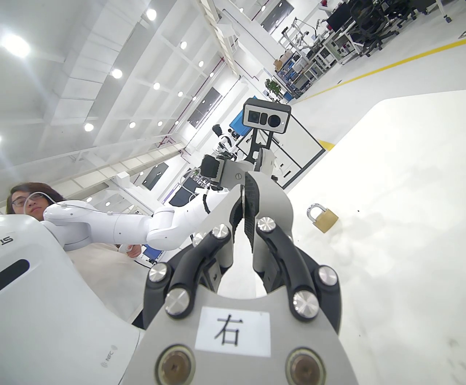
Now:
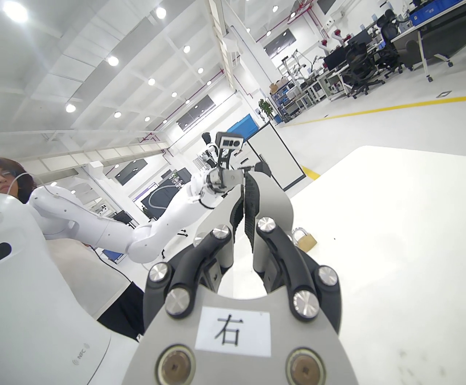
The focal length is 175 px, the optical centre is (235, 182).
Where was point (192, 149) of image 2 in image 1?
[207, 144]
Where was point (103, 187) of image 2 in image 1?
[133, 194]
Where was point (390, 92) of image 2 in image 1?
[406, 42]
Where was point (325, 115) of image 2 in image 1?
[338, 81]
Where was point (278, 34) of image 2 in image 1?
[273, 6]
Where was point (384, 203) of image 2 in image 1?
[415, 160]
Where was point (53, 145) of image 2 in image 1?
[81, 164]
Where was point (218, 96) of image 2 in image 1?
[223, 85]
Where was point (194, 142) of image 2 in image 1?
[208, 136]
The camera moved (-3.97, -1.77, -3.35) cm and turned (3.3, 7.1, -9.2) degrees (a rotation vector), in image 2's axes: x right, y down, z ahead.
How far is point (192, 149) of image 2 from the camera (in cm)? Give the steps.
Match in image 1: (207, 144)
Lens distortion: small
With the camera's turn undone = (207, 144) rotated by (-3.3, -7.1, 9.2) degrees = (191, 148)
Disparity in x = 191 - 192 = -1 px, too small to triangulate
Depth by eye ≈ 615.5 cm
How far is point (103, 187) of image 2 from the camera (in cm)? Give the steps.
Match in image 1: (133, 194)
Lens distortion: too large to triangulate
Depth by eye ≈ 446.2 cm
